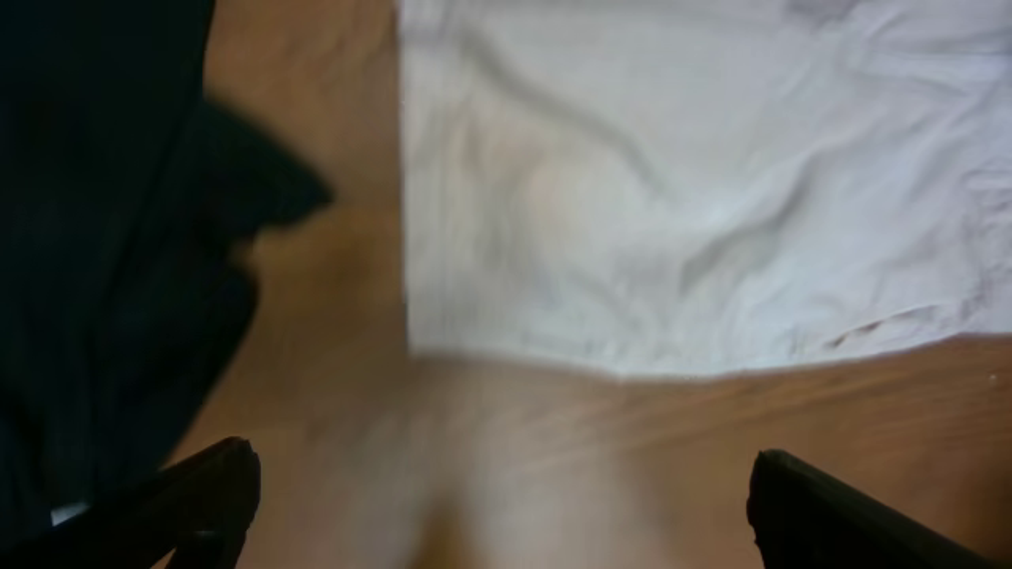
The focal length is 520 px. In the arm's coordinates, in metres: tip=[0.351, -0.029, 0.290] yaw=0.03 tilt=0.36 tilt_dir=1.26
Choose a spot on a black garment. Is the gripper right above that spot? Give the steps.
Black garment: pixel (146, 180)
Going straight down, the gripper lands at: (457, 285)
Offset right in the picture ≈ -0.207 m
Offset up in the picture ≈ 0.073 m
Picture right, in the arm's axes = (cos(yaw), sin(yaw)) = (cos(0.03), sin(0.03)) = (1.000, 0.030)
Picture up, in the arm's axes = (-sin(yaw), cos(yaw)) = (-0.030, 1.000)
Move = offset right * picture right + offset up * picture up = -0.207 * (1.000, 0.030) + 0.073 * (-0.030, 1.000) = (-0.209, 0.067) m
Target = tip + move = (0.351, -0.029) + (-0.209, 0.067) = (0.142, 0.038) m
Distance to move = sqrt((-0.209)^2 + 0.067^2) = 0.219 m
Lined up (within 0.02 m)? 0.219 >= 0.02, so no
